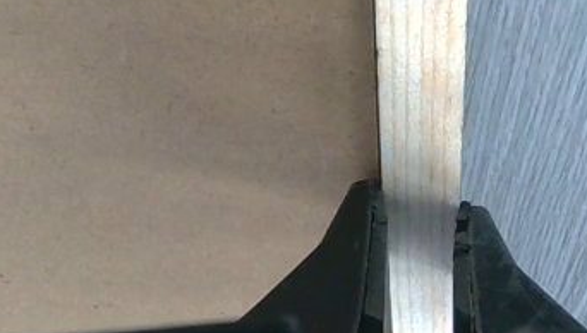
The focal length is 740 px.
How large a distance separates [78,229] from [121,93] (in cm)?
4.9

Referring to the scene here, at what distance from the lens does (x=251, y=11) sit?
19.0cm

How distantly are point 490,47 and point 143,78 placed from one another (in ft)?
0.307

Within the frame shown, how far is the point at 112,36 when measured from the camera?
0.195 metres

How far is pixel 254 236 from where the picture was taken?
23.6 cm

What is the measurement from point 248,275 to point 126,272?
0.119ft

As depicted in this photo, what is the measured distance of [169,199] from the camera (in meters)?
0.226

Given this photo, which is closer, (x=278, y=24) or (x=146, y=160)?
(x=278, y=24)

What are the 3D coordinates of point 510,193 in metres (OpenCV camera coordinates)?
(0.071, 0.009, 0.236)

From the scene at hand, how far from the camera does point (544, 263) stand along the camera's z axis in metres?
0.257

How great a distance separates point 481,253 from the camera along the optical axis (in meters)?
0.108

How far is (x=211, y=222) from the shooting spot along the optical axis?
0.232m

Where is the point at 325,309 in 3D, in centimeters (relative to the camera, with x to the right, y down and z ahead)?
(0.4, 1.7, 9.0)

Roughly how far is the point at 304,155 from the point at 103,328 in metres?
0.092

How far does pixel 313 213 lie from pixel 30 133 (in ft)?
0.262

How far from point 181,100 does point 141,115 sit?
0.038 feet

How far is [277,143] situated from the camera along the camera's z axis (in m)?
0.215

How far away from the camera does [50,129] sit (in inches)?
8.31

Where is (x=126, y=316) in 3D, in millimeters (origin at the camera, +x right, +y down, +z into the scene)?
(-51, 47, 254)
